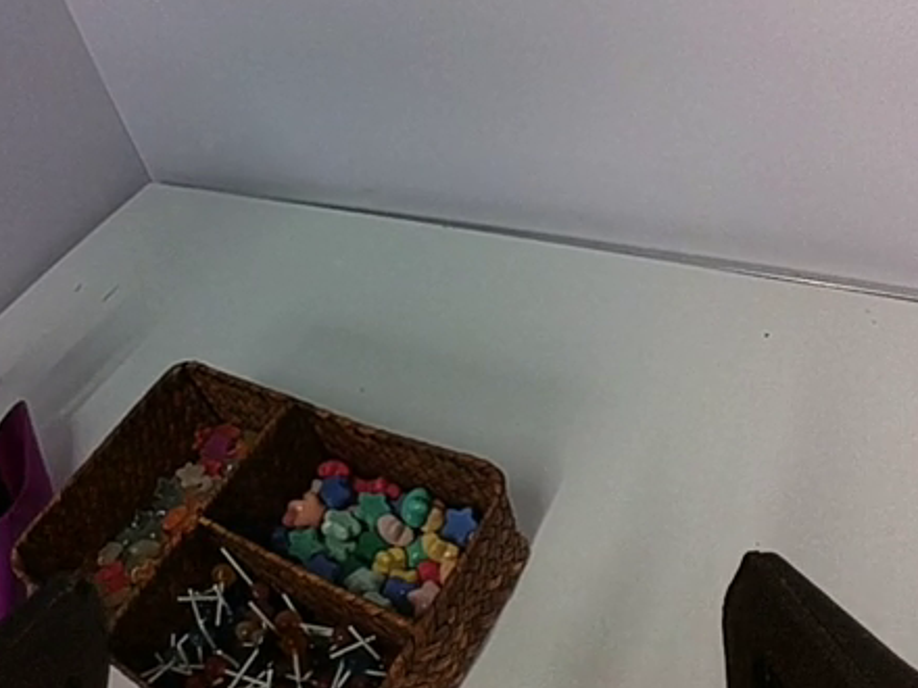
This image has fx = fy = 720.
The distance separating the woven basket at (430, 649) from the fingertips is 9.7 inches.
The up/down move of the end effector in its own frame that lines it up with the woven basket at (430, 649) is 8.3 inches down.
